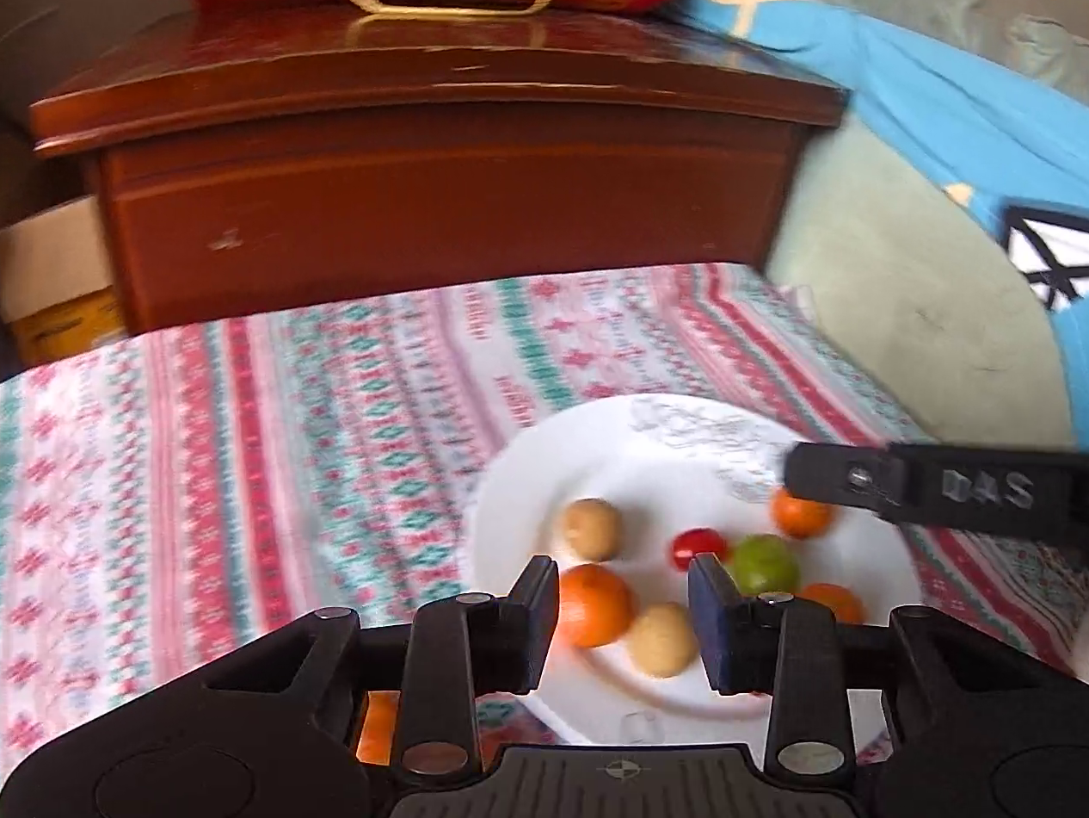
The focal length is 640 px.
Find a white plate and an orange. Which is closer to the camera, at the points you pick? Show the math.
White plate: pixel (678, 465), depth ≈ 32.1 cm
Orange: pixel (597, 601), depth ≈ 22.5 cm
Comparison: 22.5 < 32.1
Closer to the camera: orange
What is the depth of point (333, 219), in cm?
30.8
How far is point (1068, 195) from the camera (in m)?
0.28
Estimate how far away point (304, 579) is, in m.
0.23
